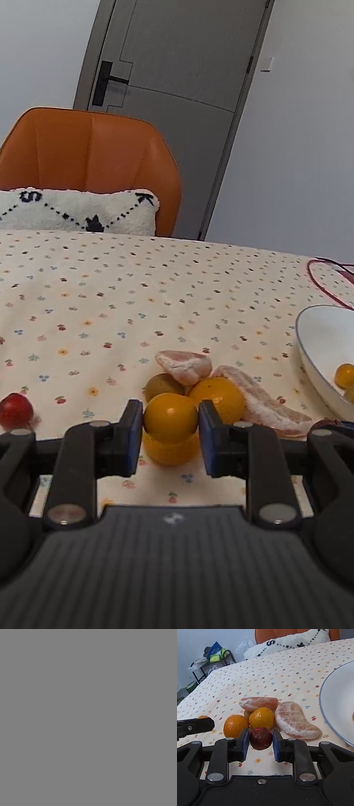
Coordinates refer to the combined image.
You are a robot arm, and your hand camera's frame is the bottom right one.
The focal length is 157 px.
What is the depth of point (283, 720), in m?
0.213
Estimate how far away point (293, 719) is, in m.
0.214
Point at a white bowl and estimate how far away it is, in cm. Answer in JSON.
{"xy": [330, 724], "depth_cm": 15.5}
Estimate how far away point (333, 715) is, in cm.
17.9
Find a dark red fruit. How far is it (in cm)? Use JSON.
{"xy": [260, 738], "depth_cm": 12.5}
